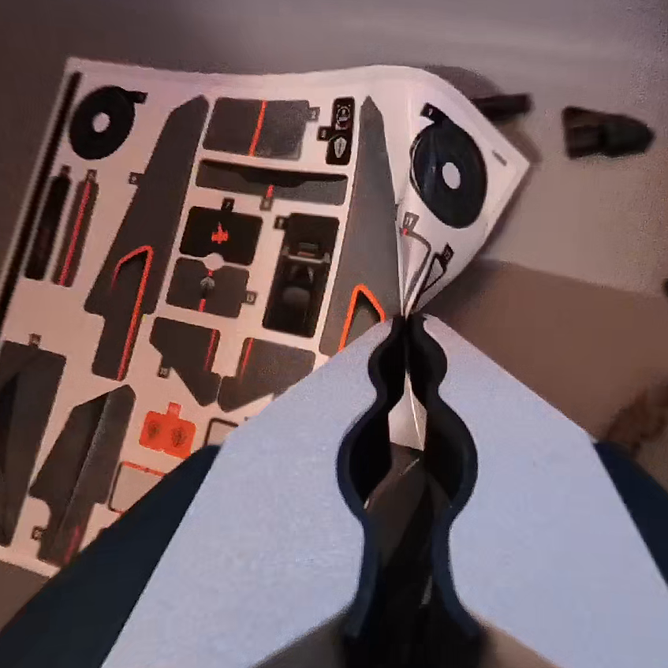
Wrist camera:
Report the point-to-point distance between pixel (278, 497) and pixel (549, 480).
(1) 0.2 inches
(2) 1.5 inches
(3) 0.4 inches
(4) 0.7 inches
2
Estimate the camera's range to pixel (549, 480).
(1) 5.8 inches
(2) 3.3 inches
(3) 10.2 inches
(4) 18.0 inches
2
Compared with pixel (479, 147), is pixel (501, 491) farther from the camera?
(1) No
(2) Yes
1
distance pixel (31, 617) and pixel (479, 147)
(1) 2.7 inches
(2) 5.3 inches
2
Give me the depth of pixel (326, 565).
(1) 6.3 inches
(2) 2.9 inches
2
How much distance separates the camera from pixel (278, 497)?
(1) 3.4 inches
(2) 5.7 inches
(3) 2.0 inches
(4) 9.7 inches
1
